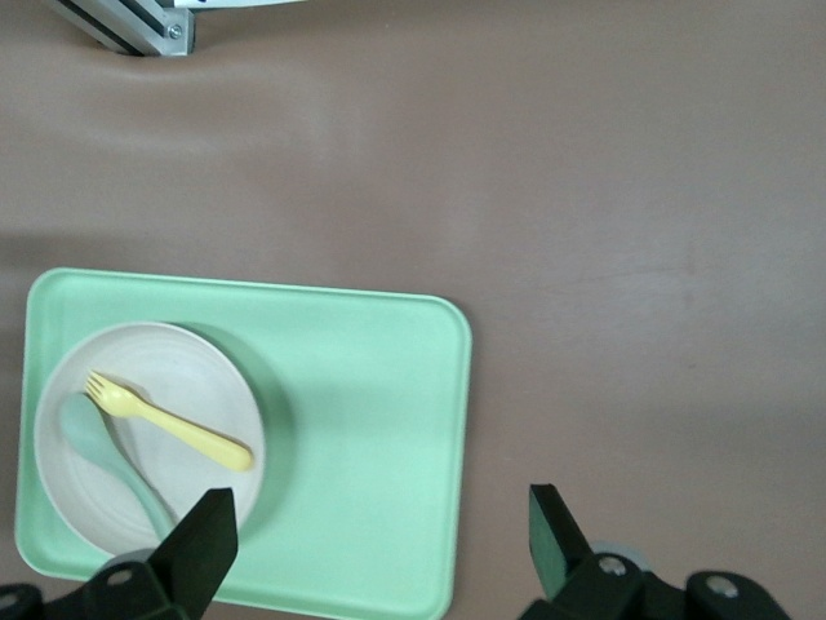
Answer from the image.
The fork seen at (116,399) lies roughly 34 cm from the fingertips.
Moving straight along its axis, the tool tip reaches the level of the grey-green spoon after 23 cm.
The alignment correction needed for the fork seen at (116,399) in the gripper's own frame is 23 cm to the left and 4 cm down.
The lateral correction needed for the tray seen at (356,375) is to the left.
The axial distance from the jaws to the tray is 24 cm.
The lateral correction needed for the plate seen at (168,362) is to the left.
